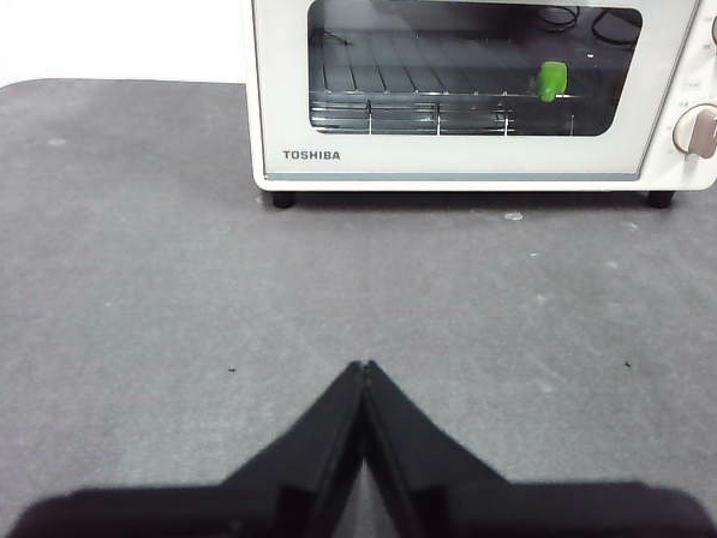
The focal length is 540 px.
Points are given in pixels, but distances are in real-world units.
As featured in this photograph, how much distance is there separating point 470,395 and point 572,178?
22.5 cm

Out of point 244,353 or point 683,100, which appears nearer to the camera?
point 244,353

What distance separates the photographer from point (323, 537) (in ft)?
0.261

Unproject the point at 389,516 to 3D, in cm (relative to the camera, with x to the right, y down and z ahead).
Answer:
(0.6, 4.5, 9.9)

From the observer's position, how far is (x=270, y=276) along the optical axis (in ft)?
1.193

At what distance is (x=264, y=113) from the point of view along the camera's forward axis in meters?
0.375

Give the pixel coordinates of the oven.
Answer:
(485,89)

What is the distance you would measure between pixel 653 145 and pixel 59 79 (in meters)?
0.686

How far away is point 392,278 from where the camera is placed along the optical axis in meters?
0.367

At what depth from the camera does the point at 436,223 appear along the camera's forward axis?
430 millimetres

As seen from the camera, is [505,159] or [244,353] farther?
[505,159]

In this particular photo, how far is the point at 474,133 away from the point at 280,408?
24.8 centimetres

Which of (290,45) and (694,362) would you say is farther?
(290,45)

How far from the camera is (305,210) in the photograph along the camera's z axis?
439mm

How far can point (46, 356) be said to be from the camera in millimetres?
297

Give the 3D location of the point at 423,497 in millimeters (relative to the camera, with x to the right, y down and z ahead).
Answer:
(8, 27, 66)

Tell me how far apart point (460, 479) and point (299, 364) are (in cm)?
22.6

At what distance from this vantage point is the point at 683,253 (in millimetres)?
404
